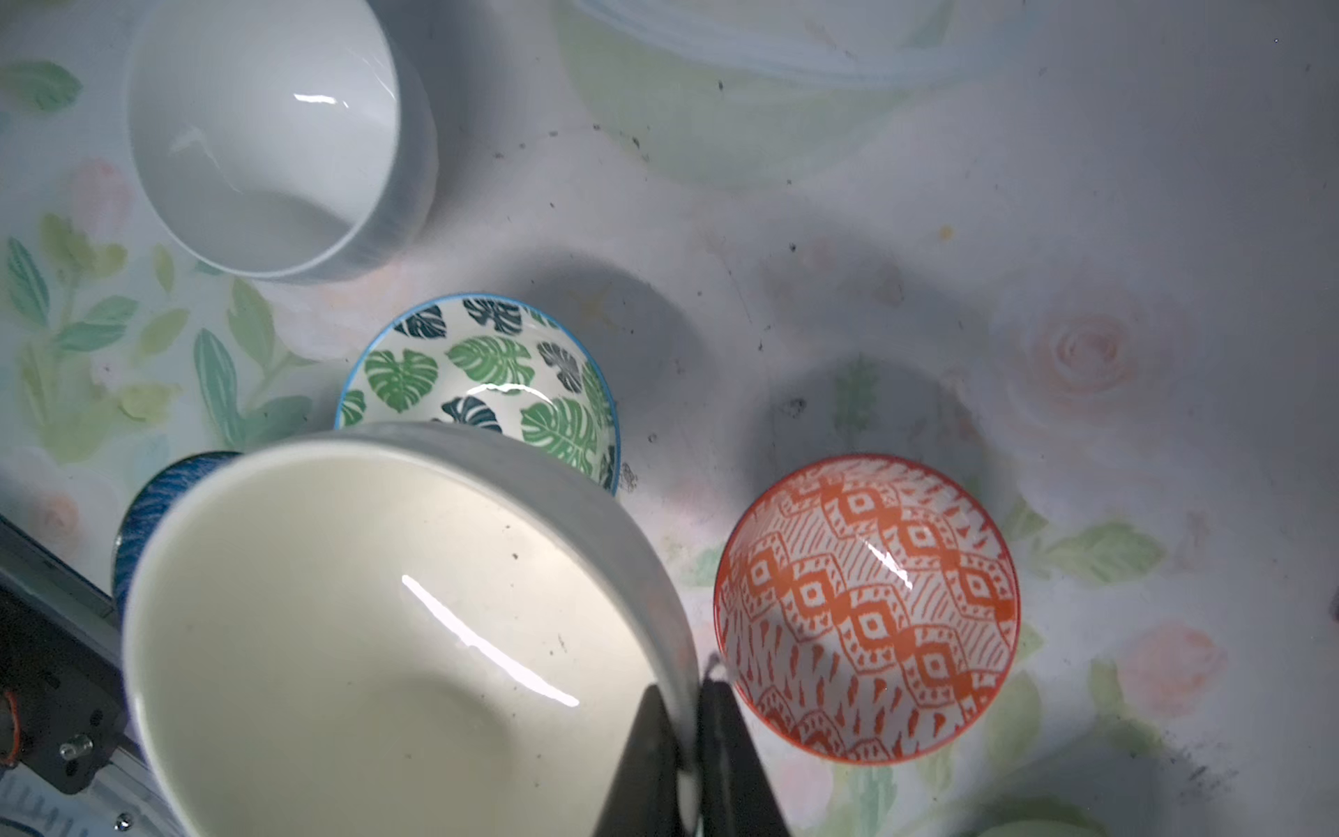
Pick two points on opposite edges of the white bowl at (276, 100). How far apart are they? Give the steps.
Actual size ~ 12.5 cm
Edge pixels: (130, 140), (435, 140)
Size in the image = 435 - 130 = 305 px
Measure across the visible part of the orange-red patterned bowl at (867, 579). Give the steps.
Actual size ~ 11.5 cm
Edge pixels: (733, 666), (1008, 549)
Size in the image = sqrt((1008 - 733)**2 + (666 - 549)**2) = 299 px
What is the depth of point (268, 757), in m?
0.104
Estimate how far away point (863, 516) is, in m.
0.225
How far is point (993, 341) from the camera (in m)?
0.229
